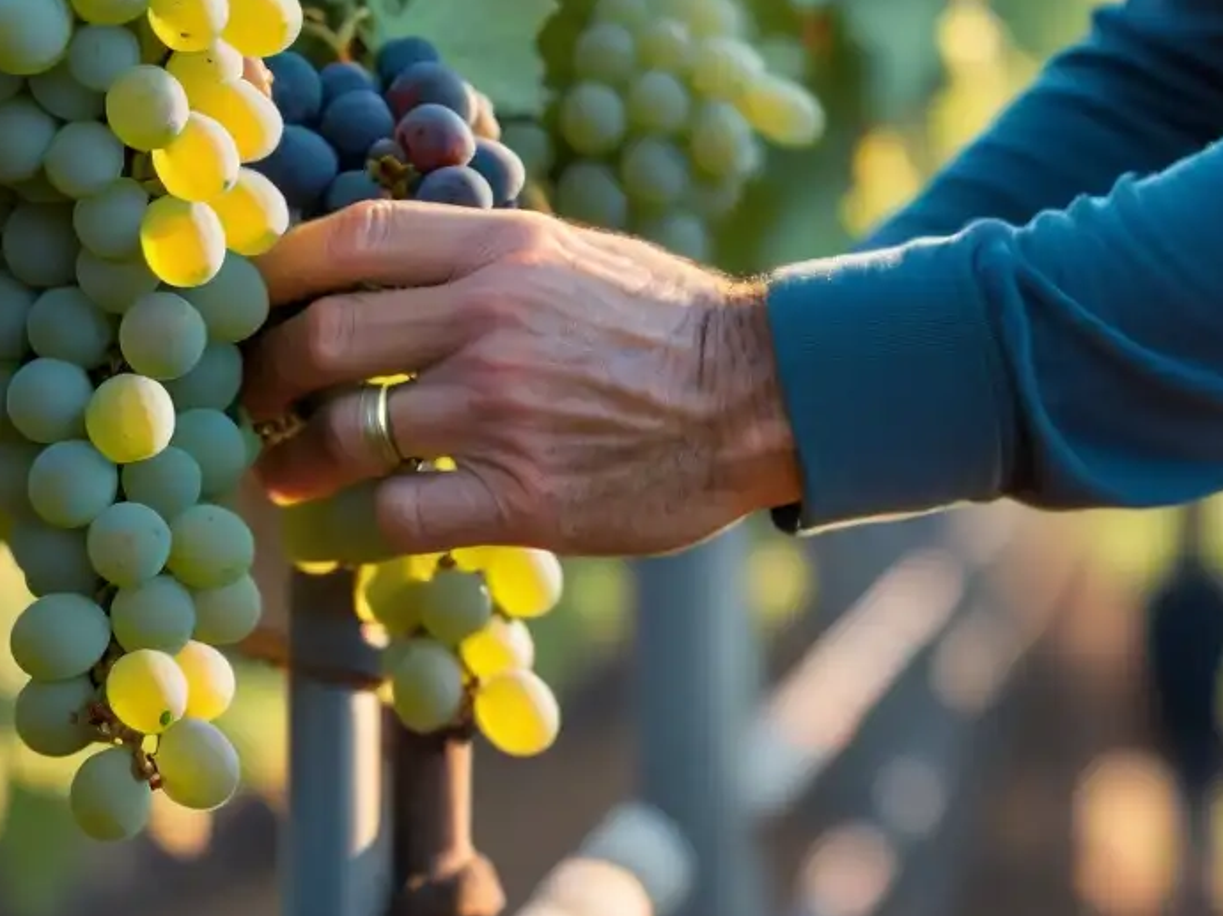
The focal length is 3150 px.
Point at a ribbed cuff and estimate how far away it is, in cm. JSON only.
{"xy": [890, 383], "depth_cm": 93.3}
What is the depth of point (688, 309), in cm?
94.0
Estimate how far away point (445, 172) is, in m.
0.905
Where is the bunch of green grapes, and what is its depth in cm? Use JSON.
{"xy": [114, 287], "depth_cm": 82.4}
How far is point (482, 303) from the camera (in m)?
0.890
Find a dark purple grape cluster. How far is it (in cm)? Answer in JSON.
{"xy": [387, 133], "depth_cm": 91.4}
